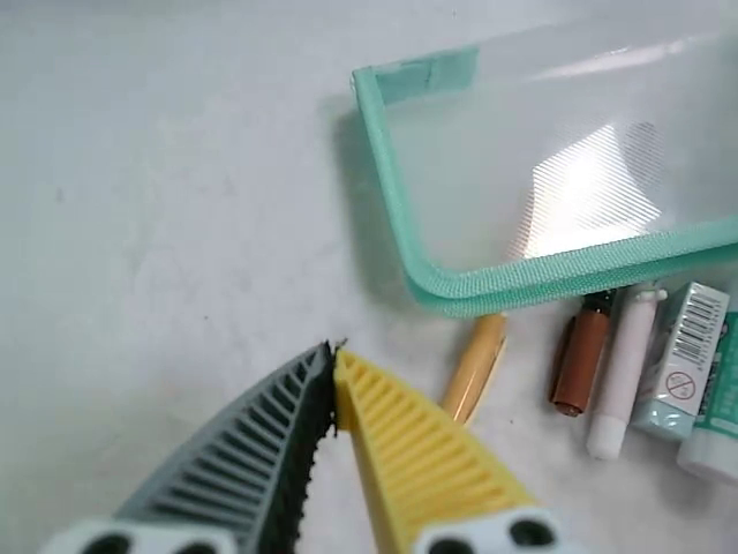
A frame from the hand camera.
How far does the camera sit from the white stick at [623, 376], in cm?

Approximately 19.8cm.

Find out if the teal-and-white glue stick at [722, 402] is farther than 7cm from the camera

Yes.

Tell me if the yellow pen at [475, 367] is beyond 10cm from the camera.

Yes.

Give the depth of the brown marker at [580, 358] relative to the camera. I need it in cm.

Approximately 20.1cm.

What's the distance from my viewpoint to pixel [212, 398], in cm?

Approximately 21.8cm.

